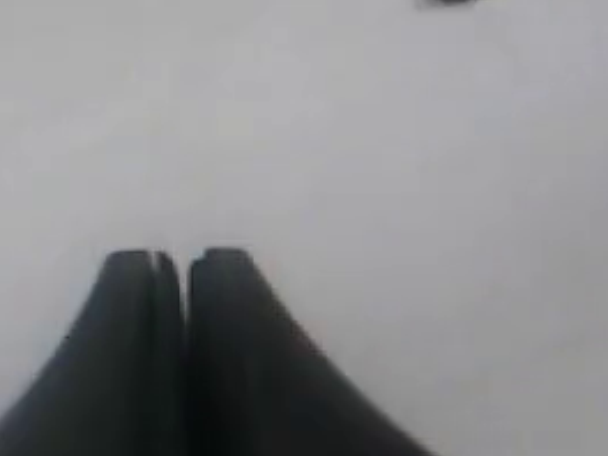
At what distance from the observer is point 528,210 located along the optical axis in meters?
0.33

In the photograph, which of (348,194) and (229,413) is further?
(348,194)

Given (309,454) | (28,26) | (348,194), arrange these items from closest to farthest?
1. (309,454)
2. (28,26)
3. (348,194)

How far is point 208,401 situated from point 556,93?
26.3 cm

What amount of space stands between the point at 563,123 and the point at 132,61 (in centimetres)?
12.8

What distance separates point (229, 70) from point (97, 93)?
37 millimetres

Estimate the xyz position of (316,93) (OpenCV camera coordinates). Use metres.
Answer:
(0.004, -0.037, 0.315)

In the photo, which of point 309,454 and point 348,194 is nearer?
point 309,454

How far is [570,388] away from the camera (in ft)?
1.09

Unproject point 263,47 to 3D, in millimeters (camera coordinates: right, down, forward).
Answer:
(-11, -50, 311)

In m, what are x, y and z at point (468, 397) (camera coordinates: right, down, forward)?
(0.043, 0.045, 0.322)

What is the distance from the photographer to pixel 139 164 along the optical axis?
11.68 inches

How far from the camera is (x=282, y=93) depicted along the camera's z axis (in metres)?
0.31

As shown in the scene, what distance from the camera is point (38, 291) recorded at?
28.5 centimetres

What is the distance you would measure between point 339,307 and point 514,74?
0.09 m

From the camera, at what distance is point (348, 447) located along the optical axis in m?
0.08

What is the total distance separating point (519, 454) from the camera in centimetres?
32.5

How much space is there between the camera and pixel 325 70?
31.7 cm

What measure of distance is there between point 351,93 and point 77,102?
77 millimetres

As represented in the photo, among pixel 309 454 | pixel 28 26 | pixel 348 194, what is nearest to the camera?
pixel 309 454

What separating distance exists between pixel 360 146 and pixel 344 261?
32mm

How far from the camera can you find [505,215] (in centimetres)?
33.1
